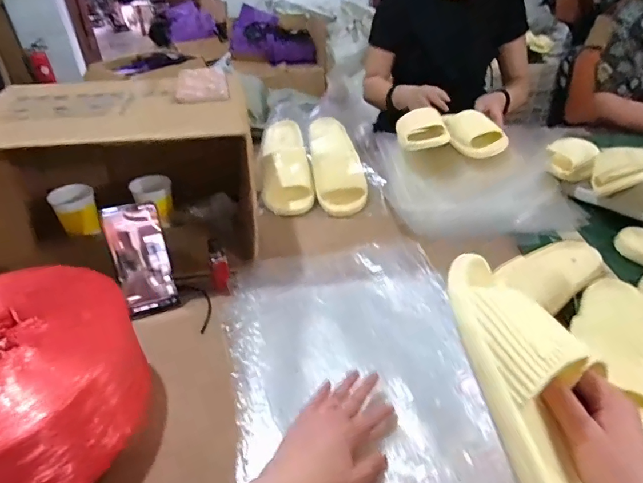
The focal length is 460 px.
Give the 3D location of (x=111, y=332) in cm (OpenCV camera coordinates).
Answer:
(-24.9, 10.8, 55.0)

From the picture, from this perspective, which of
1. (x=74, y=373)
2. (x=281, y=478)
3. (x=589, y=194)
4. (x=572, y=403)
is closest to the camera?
(x=572, y=403)

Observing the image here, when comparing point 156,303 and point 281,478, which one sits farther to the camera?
point 156,303

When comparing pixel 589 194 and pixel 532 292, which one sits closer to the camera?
pixel 532 292

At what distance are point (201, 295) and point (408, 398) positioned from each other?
0.353 meters

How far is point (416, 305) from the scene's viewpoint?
67.9cm

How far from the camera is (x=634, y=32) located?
1.302 m

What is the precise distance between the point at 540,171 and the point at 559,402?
0.627 meters

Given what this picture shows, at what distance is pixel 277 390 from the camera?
557 millimetres

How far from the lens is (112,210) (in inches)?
25.70

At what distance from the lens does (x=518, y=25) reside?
1.307m

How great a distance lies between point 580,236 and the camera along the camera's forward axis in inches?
32.52

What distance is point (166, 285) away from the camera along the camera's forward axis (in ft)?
2.247

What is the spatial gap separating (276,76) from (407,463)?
221.4 cm

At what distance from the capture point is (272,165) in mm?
944

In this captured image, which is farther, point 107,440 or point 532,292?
point 532,292

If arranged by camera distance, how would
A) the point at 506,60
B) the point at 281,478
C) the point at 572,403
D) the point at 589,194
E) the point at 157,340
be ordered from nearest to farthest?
1. the point at 572,403
2. the point at 281,478
3. the point at 157,340
4. the point at 589,194
5. the point at 506,60

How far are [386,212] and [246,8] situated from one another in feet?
7.014

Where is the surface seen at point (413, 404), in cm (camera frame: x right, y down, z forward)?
(11.2, 19.7, 54.8)

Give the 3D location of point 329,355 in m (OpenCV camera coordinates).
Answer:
(0.011, 0.153, 0.609)

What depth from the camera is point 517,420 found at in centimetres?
32.9

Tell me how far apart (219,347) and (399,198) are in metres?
0.478

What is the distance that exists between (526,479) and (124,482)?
0.444 metres
